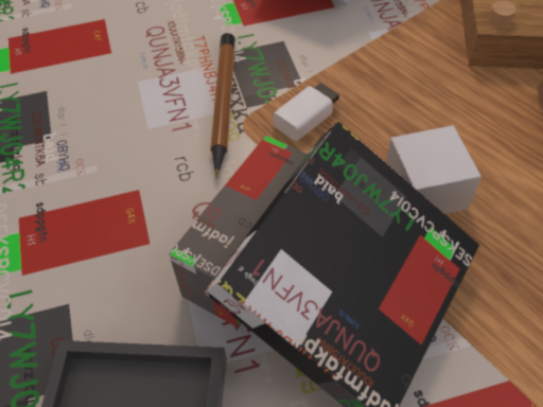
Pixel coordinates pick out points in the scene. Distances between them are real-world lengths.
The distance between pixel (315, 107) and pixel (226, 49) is 0.080 m.
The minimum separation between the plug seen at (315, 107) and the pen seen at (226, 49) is 0.026 m.
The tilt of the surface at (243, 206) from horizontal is 0°.
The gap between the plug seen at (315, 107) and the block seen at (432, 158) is 0.051 m.
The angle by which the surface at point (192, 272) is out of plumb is 1°.
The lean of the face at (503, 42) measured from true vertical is 0°.
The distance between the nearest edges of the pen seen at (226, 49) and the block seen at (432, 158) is 0.091 m.
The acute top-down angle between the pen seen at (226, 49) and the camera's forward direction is 3°.
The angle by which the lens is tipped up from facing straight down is 36°.
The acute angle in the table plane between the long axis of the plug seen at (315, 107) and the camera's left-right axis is 45°.
